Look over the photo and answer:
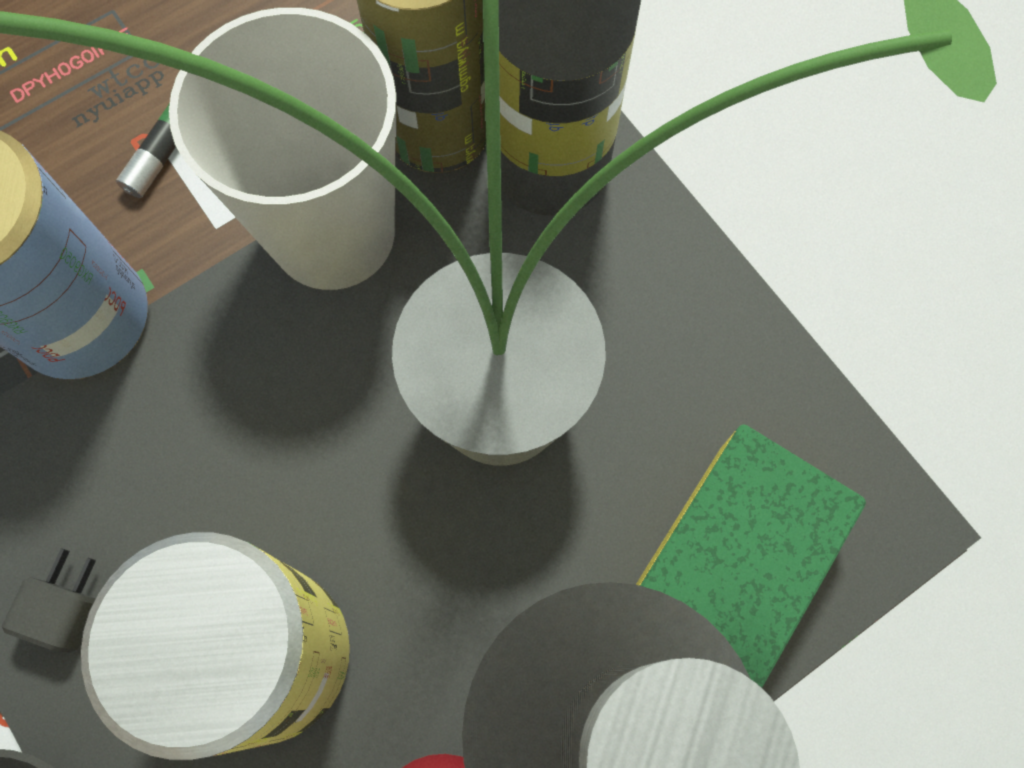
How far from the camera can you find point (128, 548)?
449 mm

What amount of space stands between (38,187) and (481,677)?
0.832 ft

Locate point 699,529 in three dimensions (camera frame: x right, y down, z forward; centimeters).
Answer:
(7.7, 6.0, 41.1)

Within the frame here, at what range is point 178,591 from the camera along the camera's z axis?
0.335 meters

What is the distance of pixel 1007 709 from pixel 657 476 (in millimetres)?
852

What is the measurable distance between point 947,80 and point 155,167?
390 millimetres

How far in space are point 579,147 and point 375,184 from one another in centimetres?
9.6

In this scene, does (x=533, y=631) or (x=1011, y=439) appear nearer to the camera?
(x=533, y=631)

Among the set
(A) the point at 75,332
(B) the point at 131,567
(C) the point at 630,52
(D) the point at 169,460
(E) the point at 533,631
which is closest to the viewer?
(E) the point at 533,631

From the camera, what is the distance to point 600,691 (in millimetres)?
172

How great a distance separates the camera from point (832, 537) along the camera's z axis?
0.410m

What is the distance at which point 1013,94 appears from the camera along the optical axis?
1.322m

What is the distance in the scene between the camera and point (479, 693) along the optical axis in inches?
9.71

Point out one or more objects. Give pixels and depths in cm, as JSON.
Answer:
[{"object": "plug", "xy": [51, 609], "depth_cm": 41.8}, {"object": "can", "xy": [211, 649], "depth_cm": 33.0}]

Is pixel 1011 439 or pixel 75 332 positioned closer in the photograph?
pixel 75 332

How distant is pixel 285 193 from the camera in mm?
491

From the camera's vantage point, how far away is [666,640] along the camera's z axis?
22.4cm

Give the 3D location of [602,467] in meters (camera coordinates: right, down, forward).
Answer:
(0.042, 0.039, 0.460)
